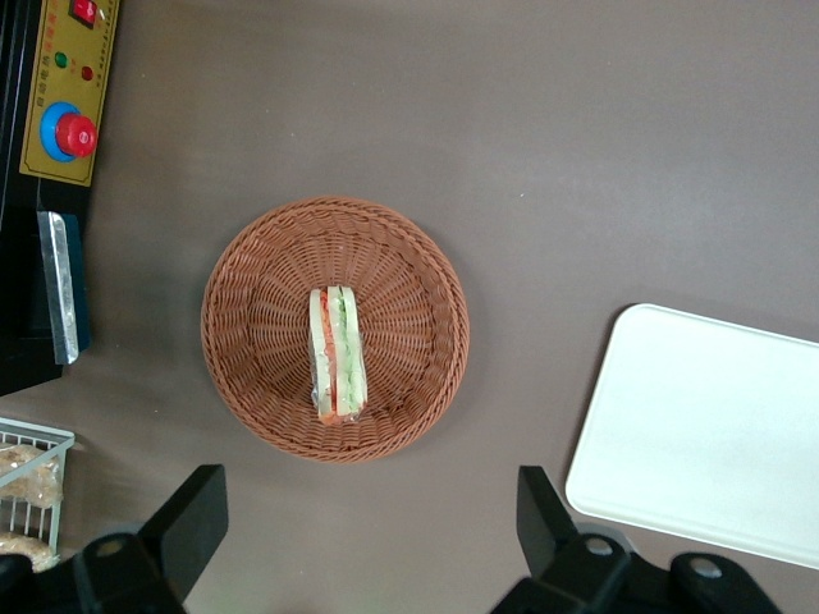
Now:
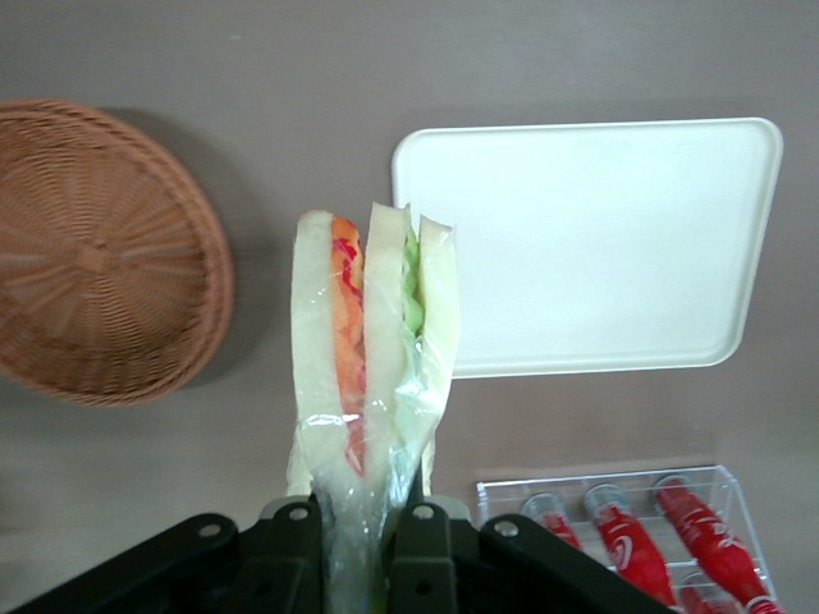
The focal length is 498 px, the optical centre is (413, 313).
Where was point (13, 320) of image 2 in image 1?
[248, 358]
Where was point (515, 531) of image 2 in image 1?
on the gripper
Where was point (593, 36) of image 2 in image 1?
[799, 270]
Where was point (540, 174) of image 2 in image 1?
[728, 363]
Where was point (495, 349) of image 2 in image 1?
[646, 501]
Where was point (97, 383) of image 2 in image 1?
[299, 433]
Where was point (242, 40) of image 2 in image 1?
[526, 199]
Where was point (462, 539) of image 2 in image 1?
on the gripper
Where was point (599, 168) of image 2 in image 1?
[779, 371]
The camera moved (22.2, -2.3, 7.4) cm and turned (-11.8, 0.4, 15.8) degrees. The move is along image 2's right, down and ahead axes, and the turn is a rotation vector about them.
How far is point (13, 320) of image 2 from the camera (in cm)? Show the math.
In image 1: (248, 358)
Lens distortion: small
Without the rotation = (248, 358) rotated by (11.8, -0.4, -15.8) degrees = (250, 300)
Parallax in x = 250 - 13 = 237 px
Pixels from centre = 250 - 413 = -163 px
Depth = (focal length * move right - pixels from centre * move ahead) / parallax = (498 * 22.2 - (-163) * 7.4) / 237 = (11055.6 - (-1206.2)) / 237 = 12261.8 / 237 = 51.7 cm
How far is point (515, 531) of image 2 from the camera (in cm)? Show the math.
In image 1: it moves with the camera, so can't triangulate
Estimated depth ~ 10.7 cm
